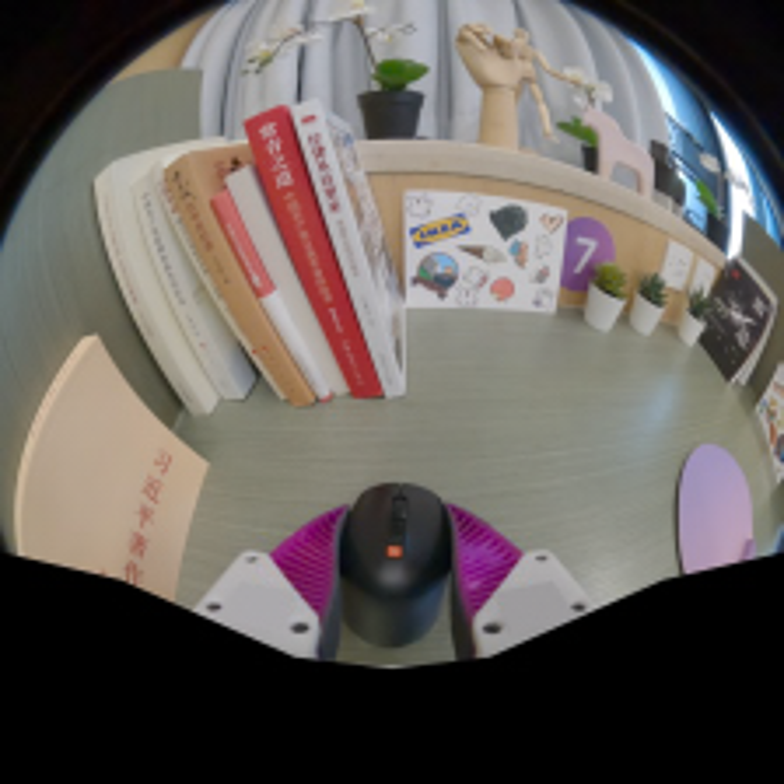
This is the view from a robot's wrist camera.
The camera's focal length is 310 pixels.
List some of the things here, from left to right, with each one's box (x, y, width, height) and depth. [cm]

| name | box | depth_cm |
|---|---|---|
| white book | [133, 172, 123, 227] | 25.1 |
| brown book | [164, 144, 151, 262] | 12.2 |
| white book | [224, 164, 126, 232] | 14.2 |
| red book | [245, 105, 140, 294] | 15.4 |
| white book | [290, 98, 116, 301] | 15.4 |
| sticker-covered white card | [402, 192, 165, 120] | 33.4 |
| purple round card | [560, 217, 56, 73] | 31.8 |
| small potted succulent | [584, 262, 42, 70] | 32.5 |

